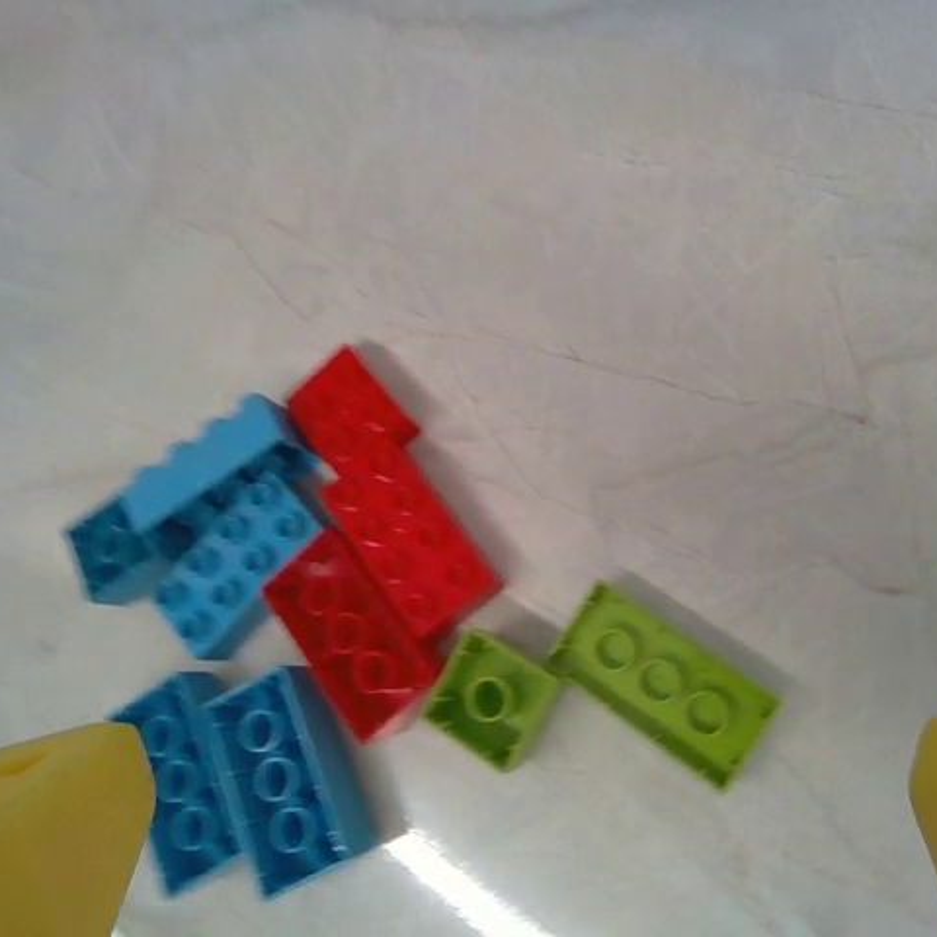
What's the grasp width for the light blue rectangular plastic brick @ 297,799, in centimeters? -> 3.8 centimeters.
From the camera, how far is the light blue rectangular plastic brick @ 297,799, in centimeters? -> 24.1 centimeters.
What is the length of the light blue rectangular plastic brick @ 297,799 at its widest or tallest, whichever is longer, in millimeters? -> 62 millimeters.
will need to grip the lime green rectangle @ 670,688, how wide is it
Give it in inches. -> 1.2 inches.
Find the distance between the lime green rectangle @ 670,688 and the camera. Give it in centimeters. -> 22.9 centimeters.
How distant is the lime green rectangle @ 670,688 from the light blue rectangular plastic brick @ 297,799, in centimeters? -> 12.2 centimeters.
